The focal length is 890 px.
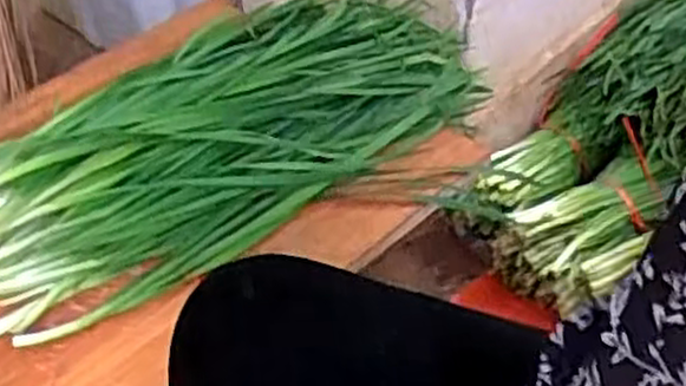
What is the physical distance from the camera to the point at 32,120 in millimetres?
787

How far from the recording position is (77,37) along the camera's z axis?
130.8 cm

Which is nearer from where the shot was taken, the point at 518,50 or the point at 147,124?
the point at 147,124

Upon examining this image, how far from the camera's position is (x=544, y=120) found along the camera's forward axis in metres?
1.066

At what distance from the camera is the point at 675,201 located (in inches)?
10.40

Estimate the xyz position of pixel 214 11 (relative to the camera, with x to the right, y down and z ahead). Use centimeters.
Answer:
(-12.8, -18.1, 88.3)

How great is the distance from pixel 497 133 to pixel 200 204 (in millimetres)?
454

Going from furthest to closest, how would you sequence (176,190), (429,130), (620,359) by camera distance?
(429,130) > (176,190) > (620,359)

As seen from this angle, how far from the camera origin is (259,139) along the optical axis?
0.692 metres

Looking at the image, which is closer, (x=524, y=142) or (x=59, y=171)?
(x=59, y=171)

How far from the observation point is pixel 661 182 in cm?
97.5

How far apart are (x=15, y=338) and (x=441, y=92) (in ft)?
1.305

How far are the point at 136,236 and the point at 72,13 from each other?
27.28 inches

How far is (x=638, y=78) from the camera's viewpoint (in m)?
1.010

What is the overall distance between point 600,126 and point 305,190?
44.9cm

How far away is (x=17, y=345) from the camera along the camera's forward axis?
618 mm

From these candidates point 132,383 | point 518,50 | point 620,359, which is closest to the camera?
point 620,359

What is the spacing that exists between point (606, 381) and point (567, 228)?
686 millimetres

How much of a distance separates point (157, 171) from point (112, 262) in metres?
0.074

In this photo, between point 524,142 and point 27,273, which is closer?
point 27,273

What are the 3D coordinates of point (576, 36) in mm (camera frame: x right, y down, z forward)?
(278, -187, 1067)

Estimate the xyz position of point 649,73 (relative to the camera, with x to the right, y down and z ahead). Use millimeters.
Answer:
(345, -134, 1008)

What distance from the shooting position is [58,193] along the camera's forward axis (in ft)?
2.081
